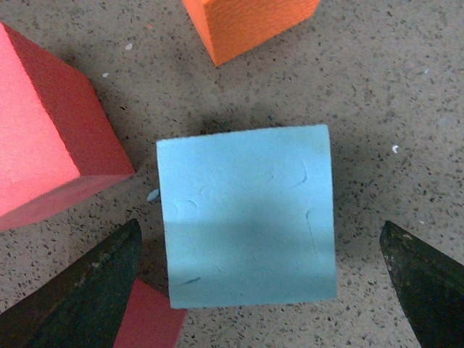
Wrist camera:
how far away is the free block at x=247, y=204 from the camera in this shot Around 0.096 m.
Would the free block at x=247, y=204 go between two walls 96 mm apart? Yes
